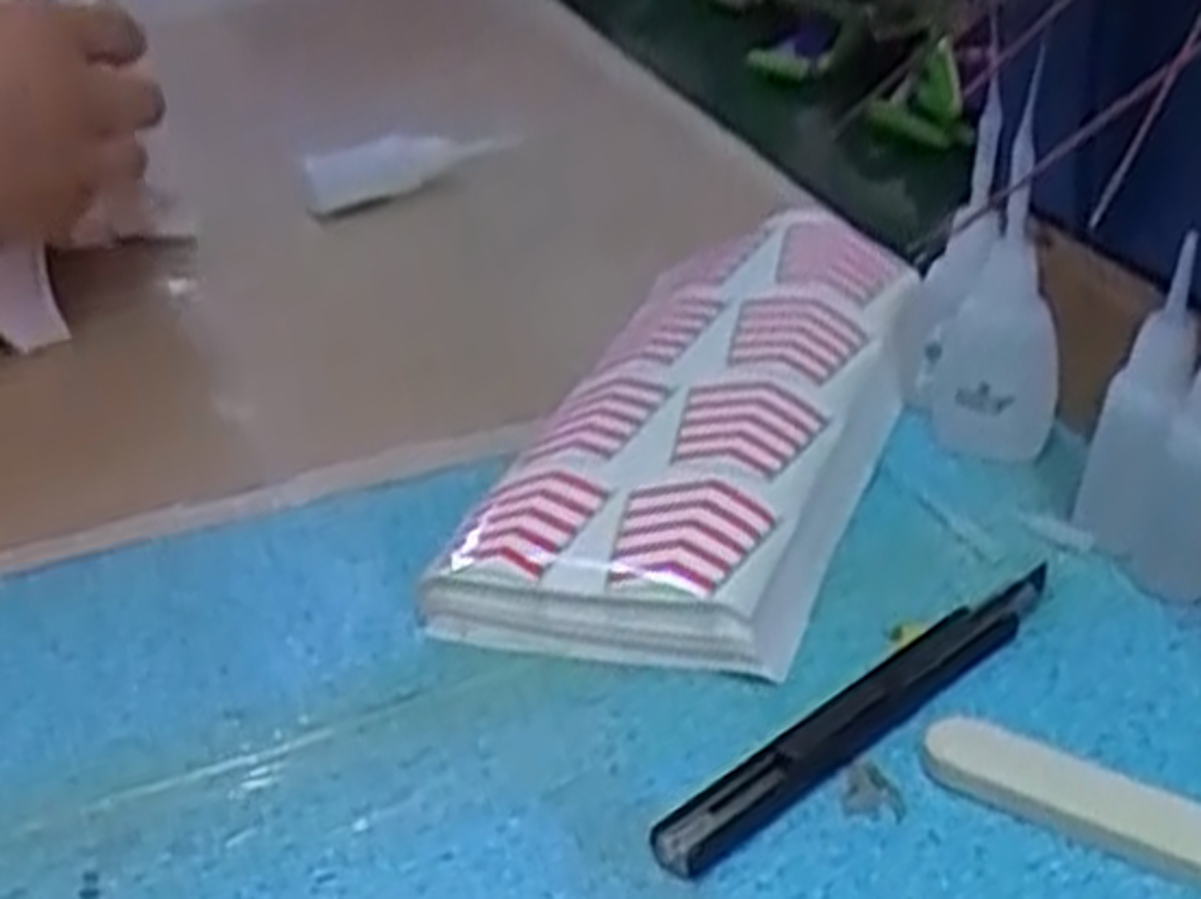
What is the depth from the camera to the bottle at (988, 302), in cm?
50.5
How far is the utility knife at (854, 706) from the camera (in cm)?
41.4
